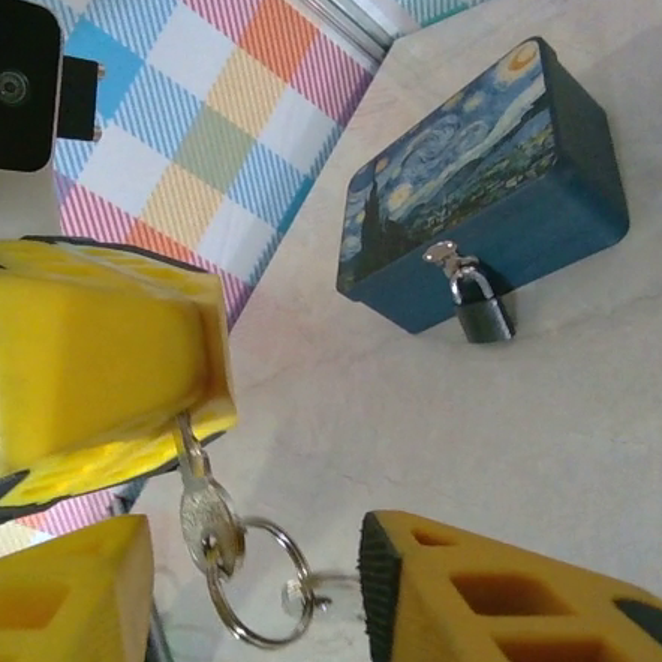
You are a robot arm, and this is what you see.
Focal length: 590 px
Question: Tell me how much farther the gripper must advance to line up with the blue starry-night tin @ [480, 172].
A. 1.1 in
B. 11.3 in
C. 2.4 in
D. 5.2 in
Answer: B

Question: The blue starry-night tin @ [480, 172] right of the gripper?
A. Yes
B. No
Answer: A

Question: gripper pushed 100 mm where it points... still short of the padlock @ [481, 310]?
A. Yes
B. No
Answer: A

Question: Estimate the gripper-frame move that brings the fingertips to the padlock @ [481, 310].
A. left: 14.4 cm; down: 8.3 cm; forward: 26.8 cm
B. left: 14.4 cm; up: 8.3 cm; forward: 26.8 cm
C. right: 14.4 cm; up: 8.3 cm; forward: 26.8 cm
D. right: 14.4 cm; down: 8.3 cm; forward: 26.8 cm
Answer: D

